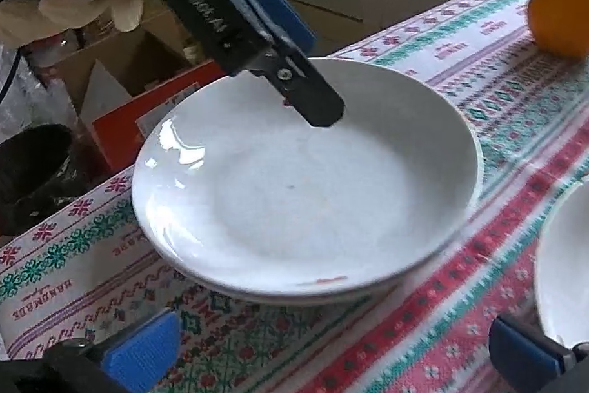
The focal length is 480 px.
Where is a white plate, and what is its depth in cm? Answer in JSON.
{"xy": [264, 206], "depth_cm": 26.1}
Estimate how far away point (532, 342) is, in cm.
10.3
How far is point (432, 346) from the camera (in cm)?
20.7
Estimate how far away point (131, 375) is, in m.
0.096
